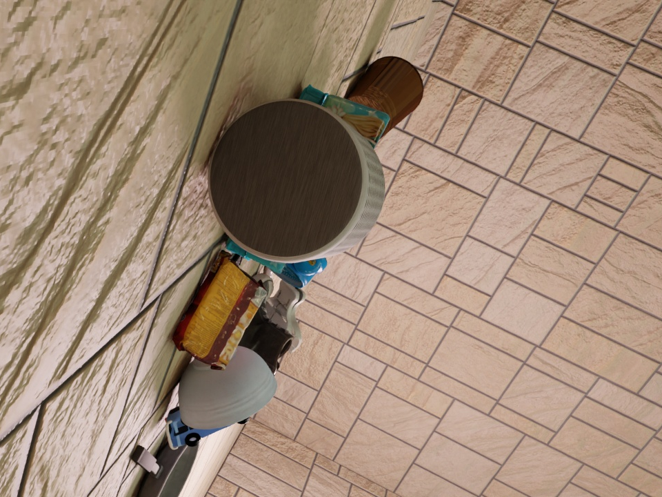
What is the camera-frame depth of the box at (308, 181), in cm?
77.6
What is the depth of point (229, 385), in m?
0.888
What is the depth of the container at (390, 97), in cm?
126.7
